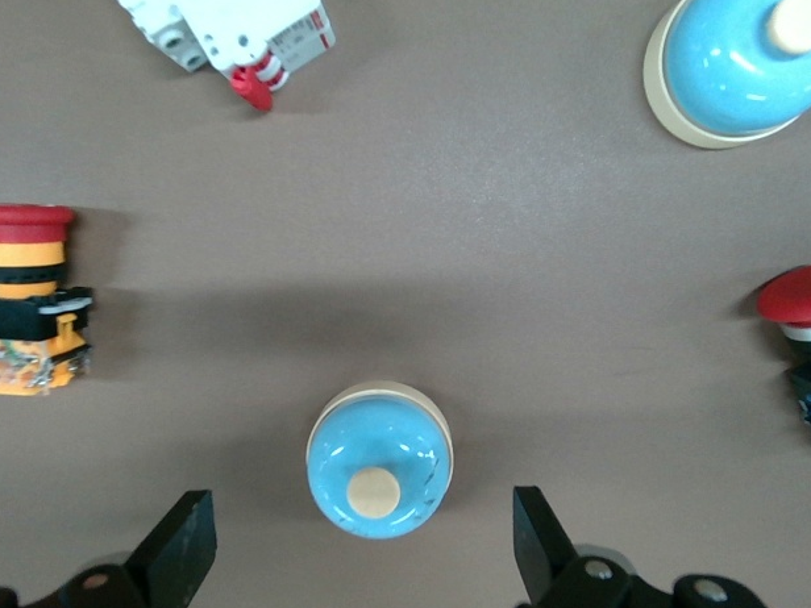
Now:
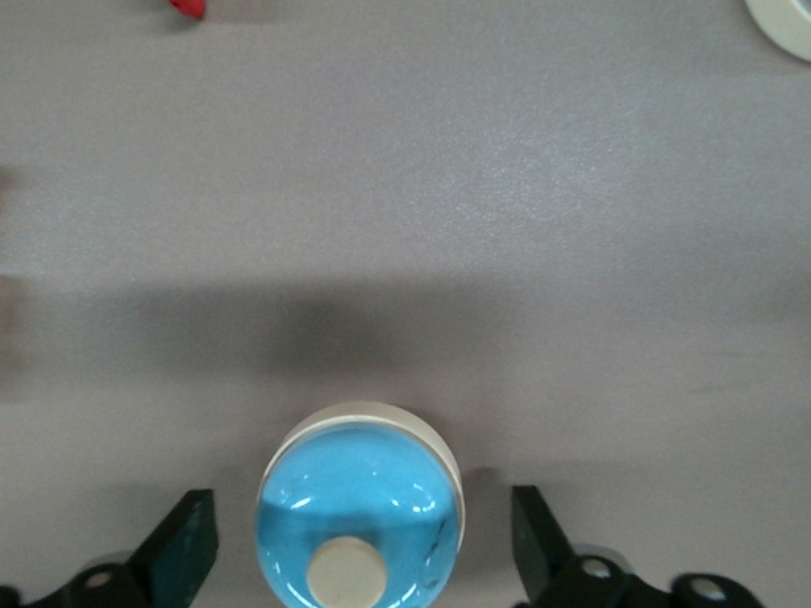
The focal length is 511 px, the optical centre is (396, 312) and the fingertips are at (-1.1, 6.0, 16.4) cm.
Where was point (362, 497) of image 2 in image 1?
[382, 442]
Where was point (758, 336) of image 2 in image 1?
[662, 335]
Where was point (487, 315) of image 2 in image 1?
[469, 318]
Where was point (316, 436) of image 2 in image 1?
[350, 404]
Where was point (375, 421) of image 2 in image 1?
[391, 394]
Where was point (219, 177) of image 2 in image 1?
[278, 219]
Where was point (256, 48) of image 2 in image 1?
[307, 130]
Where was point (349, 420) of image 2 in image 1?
[372, 393]
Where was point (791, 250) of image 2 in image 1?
[684, 275]
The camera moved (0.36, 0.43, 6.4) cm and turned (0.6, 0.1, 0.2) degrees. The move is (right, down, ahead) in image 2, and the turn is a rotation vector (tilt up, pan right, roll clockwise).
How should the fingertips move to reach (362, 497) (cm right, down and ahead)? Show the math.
Match in image 1: (382, 442)
Lens distortion: small
Corrected for the turn = (382, 442) rotated by (-0.6, -0.1, -0.2) degrees = (382, 448)
Disparity in y = 448 - 497 = -49 px
Pixels from centre = 448 - 312 = 136 px
Depth = (focal length · move down - pixels from centre · move ahead) / disparity = (511 · 0.43 - 136 · 6.4) / (-49) = (219.73 - 870.4) / (-49) = -650.67 / (-49) = 13.3 cm
Right of the camera = (x - centre x) · depth / focal length = (362 - 396) · 13.3 / 511 = -0.9 cm
Down from the camera = (y - centre y) · depth / focal length = (497 - 312) · 13.3 / 511 = 4.8 cm
Offset = (right, down, depth) - fingertips = (-0.9, 4.8, 13.3) - (-1.1, 6.0, 16.4) = (0.2, -1.2, -3.1) cm
Is that point where the fingertips would close? maybe
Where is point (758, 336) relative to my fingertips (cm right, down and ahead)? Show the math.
Match in image 1: (662, 335)
Lens distortion: small
Corrected for the turn = (662, 335) rotated by (-0.6, -0.1, -0.2) degrees = (661, 339)
Disparity in x = 661 - 758 = -97 px
Pixels from centre = 661 - 396 = 265 px
Depth = (focal length · move right - pixels from centre · move ahead) / disparity = (511 · 0.36 - 265 · 6.4) / (-97) = (183.96 - 1696) / (-97) = -1512.04 / (-97) = 15.6 cm
Right of the camera ≈ 11.2 cm
Down from the camera ≈ 0.7 cm
Offset = (right, down, depth) - fingertips = (11.2, 0.7, 15.6) - (-1.1, 6.0, 16.4) = (12.3, -5.3, -0.8) cm
Is that point where the fingertips would close? no
